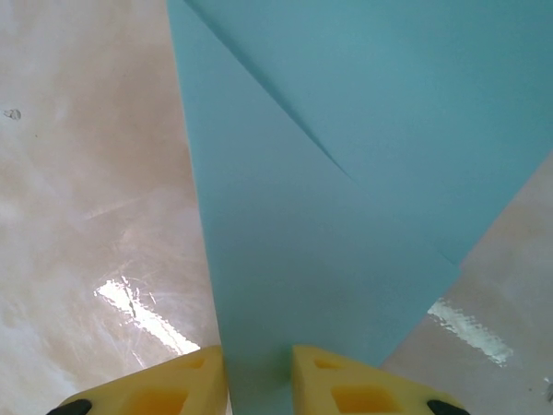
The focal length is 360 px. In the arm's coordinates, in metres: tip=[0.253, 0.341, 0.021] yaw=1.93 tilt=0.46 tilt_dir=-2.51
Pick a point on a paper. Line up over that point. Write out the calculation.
Paper: at (332, 231)
Where the gripper would land: (265, 347)
Offset right in the image ≈ 0.019 m
Offset up in the image ≈ 0.033 m
Image right, in the arm's axes = (cos(yaw), sin(yaw)) = (cos(1.93), sin(1.93)) = (-0.352, 0.936)
Image up, in the arm's axes = (-sin(yaw), cos(yaw)) = (-0.936, -0.352)
Move = offset right × image right + offset up × image up = 0.019 × (-0.352, 0.936) + 0.033 × (-0.936, -0.352) = (-0.038, 0.006) m
New position = tip + move = (0.253, 0.341) + (-0.038, 0.006) = (0.215, 0.347) m
Length of the move = √((-0.038)² + 0.006²) = 0.038 m
Already lined up (within 0.02 m)? 0.038 ≥ 0.02, so no
